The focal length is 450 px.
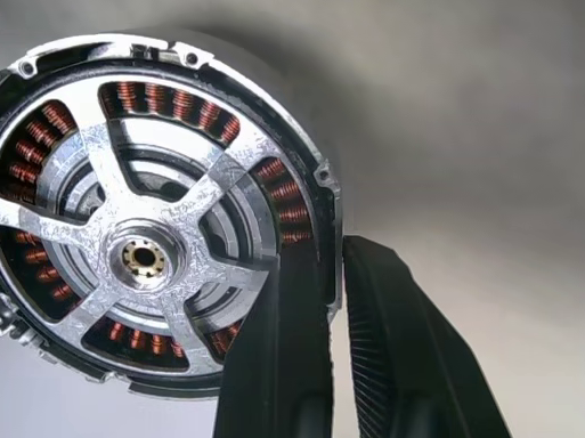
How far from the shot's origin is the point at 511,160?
0.376 ft

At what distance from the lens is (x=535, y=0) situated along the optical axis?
0.085m

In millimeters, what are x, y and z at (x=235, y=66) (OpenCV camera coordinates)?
(-10, -28, 81)

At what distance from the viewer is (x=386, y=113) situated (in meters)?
0.119

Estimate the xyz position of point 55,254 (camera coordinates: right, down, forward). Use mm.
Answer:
(-57, 9, 105)

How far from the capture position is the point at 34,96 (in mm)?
87

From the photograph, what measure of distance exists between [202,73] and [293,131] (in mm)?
20

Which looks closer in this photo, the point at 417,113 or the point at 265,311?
the point at 265,311

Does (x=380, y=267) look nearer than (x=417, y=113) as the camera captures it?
Yes

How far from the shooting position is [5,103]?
8.9 centimetres

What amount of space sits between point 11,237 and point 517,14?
0.399 ft

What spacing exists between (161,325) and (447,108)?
8.8cm

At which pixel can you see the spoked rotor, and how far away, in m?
[149, 257], 0.099 m

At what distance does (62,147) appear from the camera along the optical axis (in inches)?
3.70

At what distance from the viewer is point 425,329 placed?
0.068 metres

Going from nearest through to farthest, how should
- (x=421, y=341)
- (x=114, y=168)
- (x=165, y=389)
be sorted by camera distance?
(x=421, y=341)
(x=114, y=168)
(x=165, y=389)

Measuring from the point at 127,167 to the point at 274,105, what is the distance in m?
0.034

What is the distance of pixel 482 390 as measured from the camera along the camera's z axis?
6.2 cm
